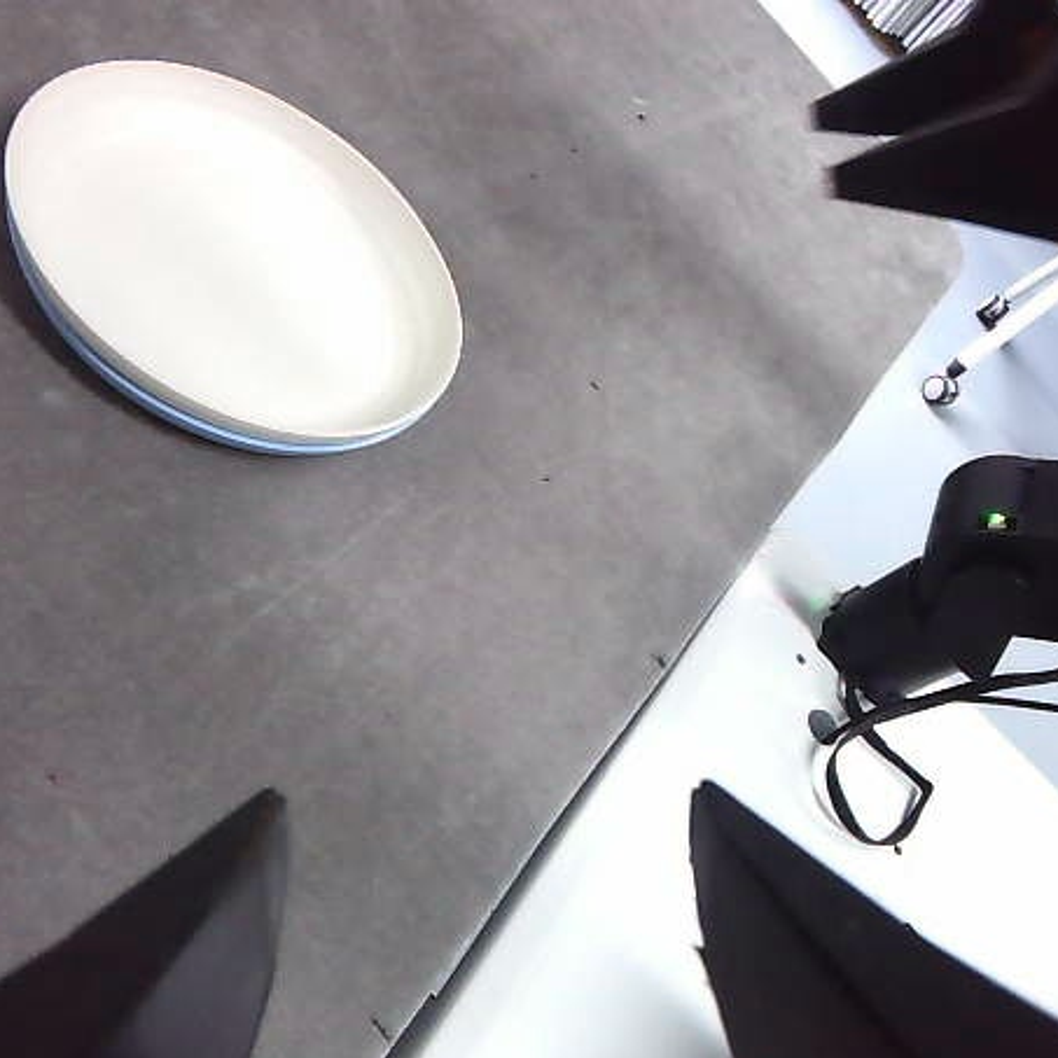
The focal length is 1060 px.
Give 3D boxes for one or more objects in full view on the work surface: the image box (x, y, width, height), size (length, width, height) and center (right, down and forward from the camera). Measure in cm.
- white oval plate: [5, 61, 457, 392], [19.8, 19.8, 2.3], [-12.8, -12.2, 48.0] cm

